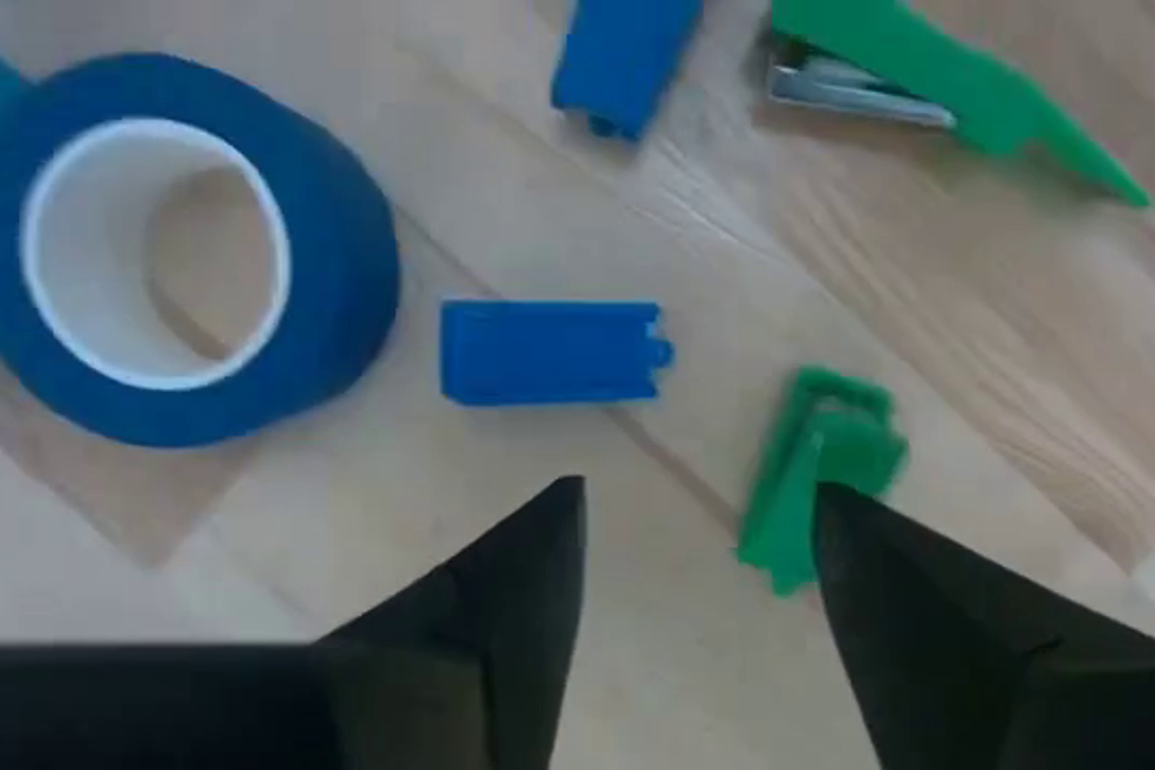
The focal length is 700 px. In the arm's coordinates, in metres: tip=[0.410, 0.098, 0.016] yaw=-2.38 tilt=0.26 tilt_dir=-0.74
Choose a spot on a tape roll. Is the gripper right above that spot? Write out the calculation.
Tape roll: at (167, 247)
Spot straight below the gripper: (692, 465)
Error right in the image ≈ -0.102 m
Error up in the image ≈ 0.042 m
Image right, in the arm's axes = (cos(yaw), sin(yaw)) = (cos(-2.38), sin(-2.38)) = (-0.724, -0.690)
Image up, in the arm's axes = (-sin(yaw), cos(yaw)) = (0.690, -0.724)
Move = error right * image right + error up * image up = -0.102 * (-0.724, -0.690) + 0.042 * (0.690, -0.724) = (0.103, 0.040) m
Target = tip + move = (0.410, 0.098) + (0.103, 0.040) = (0.513, 0.138) m
Distance to move = sqrt(0.103^2 + 0.040^2) = 0.110 m
Lined up (within 0.02 m)? 0.110 >= 0.02, so no
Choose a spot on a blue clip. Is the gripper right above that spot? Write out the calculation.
Blue clip: at (552, 353)
Spot straight below the gripper: (692, 465)
Error right in the image ≈ -0.024 m
Error up in the image ≈ 0.023 m
Image right, in the arm's axes = (cos(yaw), sin(yaw)) = (cos(-2.38), sin(-2.38)) = (-0.724, -0.690)
Image up, in the arm's axes = (-sin(yaw), cos(yaw)) = (0.690, -0.724)
Move = error right * image right + error up * image up = -0.024 * (-0.724, -0.690) + 0.023 * (0.690, -0.724) = (0.033, 0.000) m
Target = tip + move = (0.410, 0.098) + (0.033, 0.000) = (0.443, 0.098) m
Distance to move = sqrt(0.033^2 + 0.000^2) = 0.033 m
Lined up (within 0.02 m)? 0.033 >= 0.02, so no
